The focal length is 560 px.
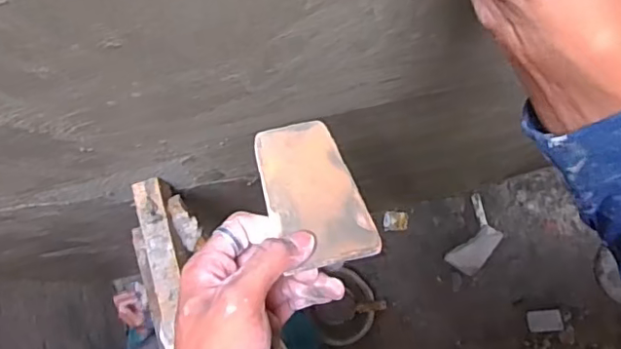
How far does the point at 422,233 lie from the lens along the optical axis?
1.991 m

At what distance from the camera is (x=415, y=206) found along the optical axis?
2000 millimetres

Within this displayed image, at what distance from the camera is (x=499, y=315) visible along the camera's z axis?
6.384 ft

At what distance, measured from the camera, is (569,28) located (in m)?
0.210

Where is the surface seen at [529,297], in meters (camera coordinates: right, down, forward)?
(0.759, 0.428, 1.954)

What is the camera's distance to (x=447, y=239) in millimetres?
1988

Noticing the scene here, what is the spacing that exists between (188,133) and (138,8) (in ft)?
0.915

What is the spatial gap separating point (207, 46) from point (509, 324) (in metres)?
1.805

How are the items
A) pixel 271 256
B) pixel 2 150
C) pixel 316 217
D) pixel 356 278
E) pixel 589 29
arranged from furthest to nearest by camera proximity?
pixel 356 278 > pixel 2 150 > pixel 316 217 > pixel 271 256 > pixel 589 29

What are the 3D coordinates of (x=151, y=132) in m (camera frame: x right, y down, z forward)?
(-0.166, -0.044, 0.586)

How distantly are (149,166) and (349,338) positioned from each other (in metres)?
1.382

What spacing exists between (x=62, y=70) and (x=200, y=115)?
0.609 feet

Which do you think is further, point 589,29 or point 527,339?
point 527,339

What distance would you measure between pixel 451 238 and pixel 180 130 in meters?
1.545

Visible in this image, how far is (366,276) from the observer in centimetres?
202.0

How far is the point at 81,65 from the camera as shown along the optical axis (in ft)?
1.330

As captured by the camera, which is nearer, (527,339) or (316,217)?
(316,217)

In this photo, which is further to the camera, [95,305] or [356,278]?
[356,278]

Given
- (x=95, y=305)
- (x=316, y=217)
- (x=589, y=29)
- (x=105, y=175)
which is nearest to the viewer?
(x=589, y=29)

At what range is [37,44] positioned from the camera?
358 millimetres

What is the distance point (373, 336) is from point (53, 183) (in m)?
1.479

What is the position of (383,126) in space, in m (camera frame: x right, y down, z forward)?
(0.104, -0.069, 0.803)

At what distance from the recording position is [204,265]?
348 millimetres
